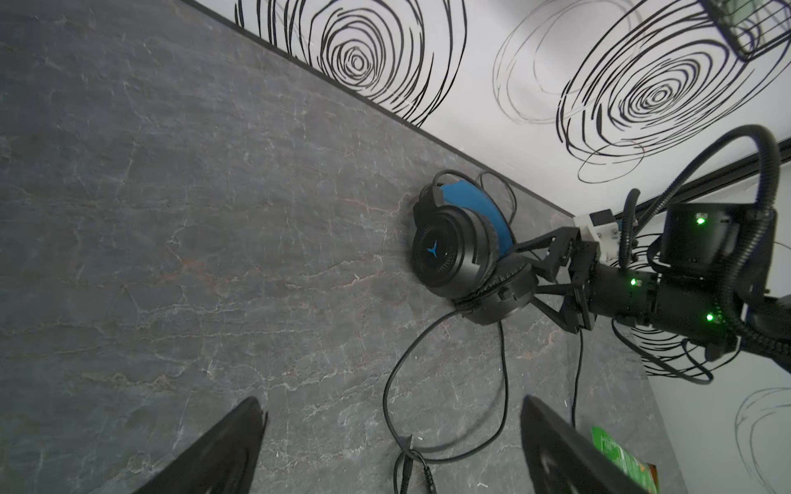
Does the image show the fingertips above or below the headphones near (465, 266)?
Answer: below
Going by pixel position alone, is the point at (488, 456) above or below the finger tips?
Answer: below
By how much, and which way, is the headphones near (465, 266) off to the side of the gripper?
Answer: 80 millimeters to the right
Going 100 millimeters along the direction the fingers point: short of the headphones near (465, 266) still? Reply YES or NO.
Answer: YES
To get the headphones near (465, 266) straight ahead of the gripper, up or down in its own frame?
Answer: down
